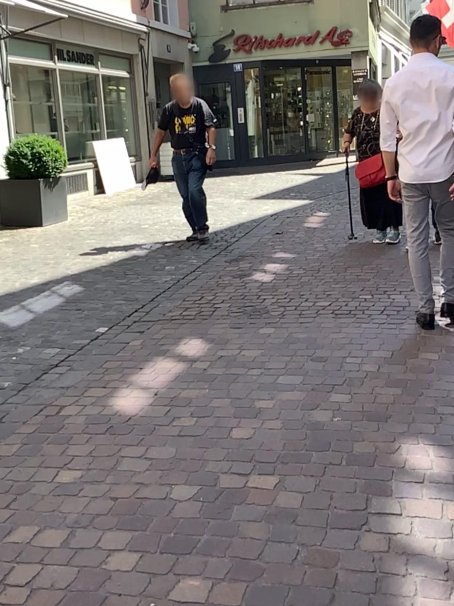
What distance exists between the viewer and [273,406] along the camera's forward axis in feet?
11.8

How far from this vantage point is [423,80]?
170 inches

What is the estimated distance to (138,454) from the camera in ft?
10.5

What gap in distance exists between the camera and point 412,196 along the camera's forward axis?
4.54 meters

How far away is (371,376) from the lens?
3.90 meters

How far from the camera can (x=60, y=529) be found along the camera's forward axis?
8.76ft

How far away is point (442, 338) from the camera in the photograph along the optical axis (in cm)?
441

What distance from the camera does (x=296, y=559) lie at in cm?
240

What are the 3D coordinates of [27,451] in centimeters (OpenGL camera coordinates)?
(-81, -60, -331)

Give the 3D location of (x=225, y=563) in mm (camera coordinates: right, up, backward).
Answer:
(-5, -755, -2406)

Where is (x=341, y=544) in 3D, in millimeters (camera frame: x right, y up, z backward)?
(343, -722, -2470)

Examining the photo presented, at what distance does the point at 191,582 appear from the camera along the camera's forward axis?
233 centimetres
